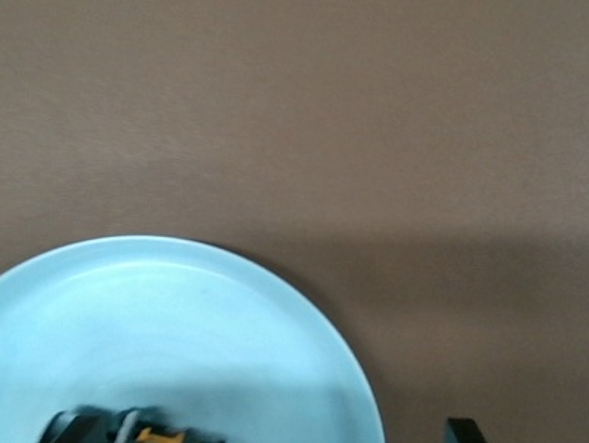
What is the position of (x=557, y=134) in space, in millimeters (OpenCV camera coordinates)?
(109, -36, 234)

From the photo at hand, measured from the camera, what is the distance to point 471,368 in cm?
23.5

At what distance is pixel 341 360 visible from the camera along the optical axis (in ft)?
0.716

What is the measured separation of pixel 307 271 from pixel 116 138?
0.094 m

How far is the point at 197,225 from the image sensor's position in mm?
234

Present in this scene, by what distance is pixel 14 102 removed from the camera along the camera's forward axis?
0.233 meters

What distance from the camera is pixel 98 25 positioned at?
0.233 meters

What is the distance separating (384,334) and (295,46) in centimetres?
12.3

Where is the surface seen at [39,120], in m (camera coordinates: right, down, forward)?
(-0.102, -0.040, 0.233)

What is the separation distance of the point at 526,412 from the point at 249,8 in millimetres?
202

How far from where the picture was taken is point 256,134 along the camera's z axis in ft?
0.766

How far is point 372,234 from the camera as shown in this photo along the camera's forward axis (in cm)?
23.4

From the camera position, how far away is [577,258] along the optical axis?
9.23 inches

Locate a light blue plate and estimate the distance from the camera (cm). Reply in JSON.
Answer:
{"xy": [128, 328], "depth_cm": 23.1}

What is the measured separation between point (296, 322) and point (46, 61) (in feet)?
0.473
